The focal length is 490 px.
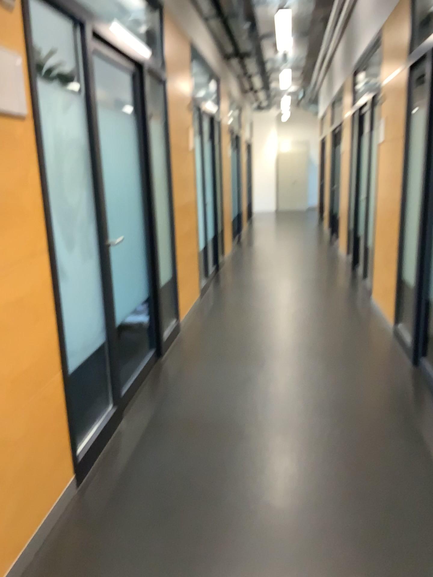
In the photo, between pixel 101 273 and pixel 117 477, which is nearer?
pixel 117 477

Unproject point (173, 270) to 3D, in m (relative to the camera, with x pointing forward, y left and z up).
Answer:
(4.15, 0.37, 0.14)

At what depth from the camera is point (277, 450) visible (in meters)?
2.42

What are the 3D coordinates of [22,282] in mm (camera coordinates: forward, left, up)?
(1732, 695, 18)

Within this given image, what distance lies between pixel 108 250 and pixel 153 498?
124 cm

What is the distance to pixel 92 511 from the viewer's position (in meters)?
2.03

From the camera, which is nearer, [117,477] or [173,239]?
[117,477]

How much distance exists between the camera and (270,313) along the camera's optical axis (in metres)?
4.66

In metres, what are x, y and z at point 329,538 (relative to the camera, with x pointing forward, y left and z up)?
(1.84, -0.42, -0.96)

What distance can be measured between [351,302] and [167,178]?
224 centimetres

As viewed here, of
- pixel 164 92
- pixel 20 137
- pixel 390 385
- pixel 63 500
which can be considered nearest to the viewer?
pixel 20 137

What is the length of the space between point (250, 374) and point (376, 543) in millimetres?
1580

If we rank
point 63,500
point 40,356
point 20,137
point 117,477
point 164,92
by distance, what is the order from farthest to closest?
point 164,92
point 117,477
point 63,500
point 40,356
point 20,137

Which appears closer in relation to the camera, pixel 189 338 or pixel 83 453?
pixel 83 453

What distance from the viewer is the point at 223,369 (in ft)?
11.1

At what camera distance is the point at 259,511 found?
200 centimetres

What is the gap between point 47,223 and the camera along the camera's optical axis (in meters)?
1.90

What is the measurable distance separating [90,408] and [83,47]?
1.90 meters

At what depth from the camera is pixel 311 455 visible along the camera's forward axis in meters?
2.37

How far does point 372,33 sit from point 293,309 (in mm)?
2724

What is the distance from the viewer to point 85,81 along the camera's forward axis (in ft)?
7.65

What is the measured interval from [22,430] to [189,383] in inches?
60.8

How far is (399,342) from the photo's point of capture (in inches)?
144
